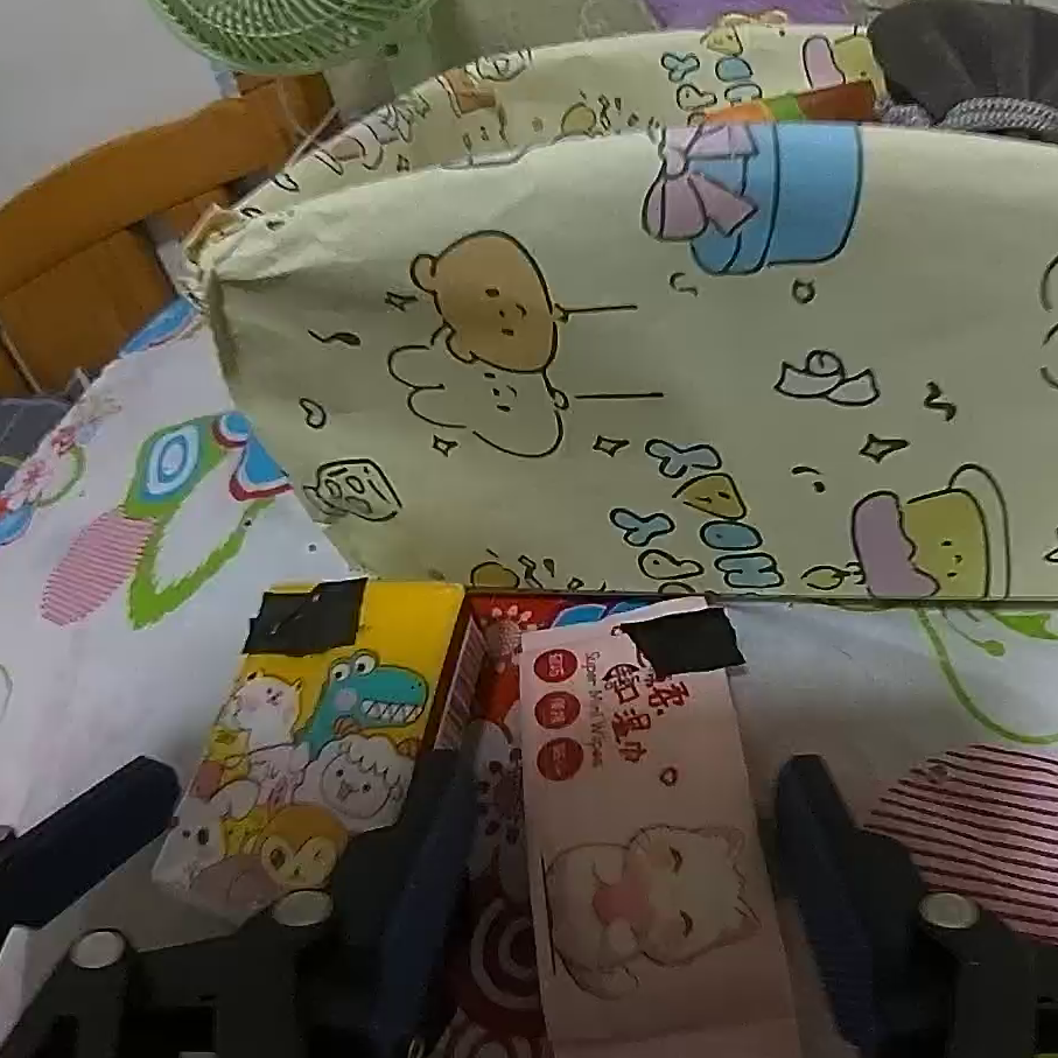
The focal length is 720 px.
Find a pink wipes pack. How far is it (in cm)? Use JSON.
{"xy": [651, 840], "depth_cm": 11.5}
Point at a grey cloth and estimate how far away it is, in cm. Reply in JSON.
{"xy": [990, 69], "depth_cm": 11.1}
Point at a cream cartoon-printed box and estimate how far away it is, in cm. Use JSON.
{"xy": [747, 372], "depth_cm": 10.4}
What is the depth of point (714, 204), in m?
0.083
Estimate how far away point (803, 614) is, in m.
0.150
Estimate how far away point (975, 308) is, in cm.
8.7
